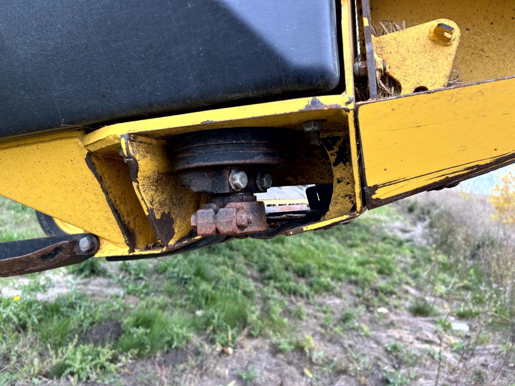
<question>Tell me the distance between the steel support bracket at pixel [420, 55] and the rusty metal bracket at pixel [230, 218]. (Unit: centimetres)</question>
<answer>Approx. 43.9cm</answer>
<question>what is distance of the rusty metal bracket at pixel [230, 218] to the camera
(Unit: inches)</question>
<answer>Approx. 36.6in</answer>
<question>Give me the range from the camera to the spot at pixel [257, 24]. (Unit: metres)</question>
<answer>Approx. 0.842m</answer>
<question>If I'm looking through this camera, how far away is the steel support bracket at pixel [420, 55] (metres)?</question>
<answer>Approx. 0.967m</answer>
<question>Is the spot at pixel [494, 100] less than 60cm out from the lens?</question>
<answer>No</answer>
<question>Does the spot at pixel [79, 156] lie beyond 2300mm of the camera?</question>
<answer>No</answer>
